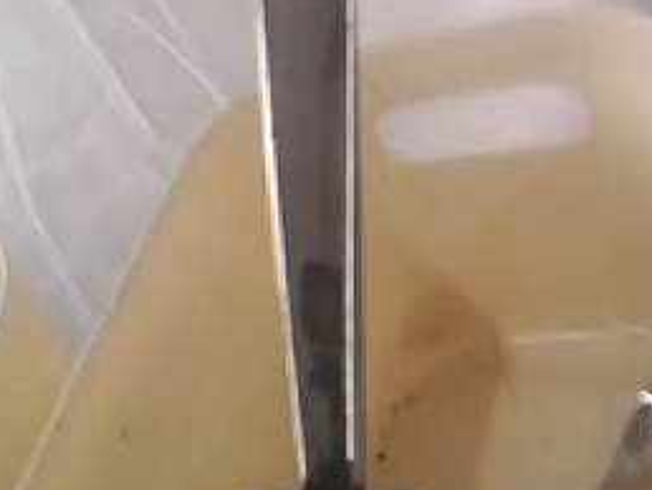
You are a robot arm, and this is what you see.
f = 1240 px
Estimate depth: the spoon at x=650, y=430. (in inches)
18.5 inches
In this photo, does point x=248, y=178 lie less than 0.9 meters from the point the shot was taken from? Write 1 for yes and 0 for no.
1
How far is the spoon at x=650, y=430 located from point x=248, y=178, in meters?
0.178 meters
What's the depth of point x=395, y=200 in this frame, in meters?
0.486 meters
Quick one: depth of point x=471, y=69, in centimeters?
42.5 centimeters
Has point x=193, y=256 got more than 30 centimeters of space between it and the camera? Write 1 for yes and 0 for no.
1
